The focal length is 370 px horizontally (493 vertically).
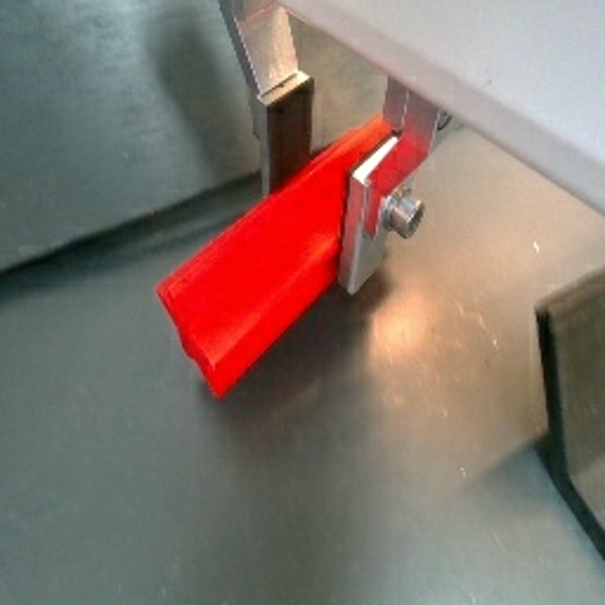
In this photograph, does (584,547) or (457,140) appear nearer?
(584,547)

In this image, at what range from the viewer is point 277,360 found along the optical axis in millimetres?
143

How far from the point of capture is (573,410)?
10.8cm

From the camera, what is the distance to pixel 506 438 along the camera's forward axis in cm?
12.4

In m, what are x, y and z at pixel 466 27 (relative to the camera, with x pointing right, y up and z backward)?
(0.029, 0.035, -0.061)

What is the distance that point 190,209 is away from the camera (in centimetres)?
18.5

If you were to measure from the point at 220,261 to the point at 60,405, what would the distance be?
0.257 ft

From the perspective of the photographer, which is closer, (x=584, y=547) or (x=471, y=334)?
(x=584, y=547)

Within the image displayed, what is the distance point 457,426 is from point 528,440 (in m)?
0.023

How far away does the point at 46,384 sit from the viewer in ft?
0.466

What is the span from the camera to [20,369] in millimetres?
145

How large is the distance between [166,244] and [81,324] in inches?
1.82

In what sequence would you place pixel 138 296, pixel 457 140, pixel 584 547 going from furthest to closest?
pixel 457 140 → pixel 138 296 → pixel 584 547

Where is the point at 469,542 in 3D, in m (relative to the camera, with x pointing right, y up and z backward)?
(0.051, -0.053, -0.109)

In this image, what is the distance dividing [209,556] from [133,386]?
57 mm

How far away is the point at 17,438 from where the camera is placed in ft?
0.430

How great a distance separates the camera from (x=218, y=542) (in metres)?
0.112

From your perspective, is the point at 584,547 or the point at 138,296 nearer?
the point at 584,547

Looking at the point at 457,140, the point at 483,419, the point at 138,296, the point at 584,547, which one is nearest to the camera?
the point at 584,547

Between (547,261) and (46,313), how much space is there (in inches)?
8.70

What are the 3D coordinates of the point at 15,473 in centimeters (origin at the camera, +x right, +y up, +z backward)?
(-9.5, -4.3, -12.4)

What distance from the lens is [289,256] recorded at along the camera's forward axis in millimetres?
127

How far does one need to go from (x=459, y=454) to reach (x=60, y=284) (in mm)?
174
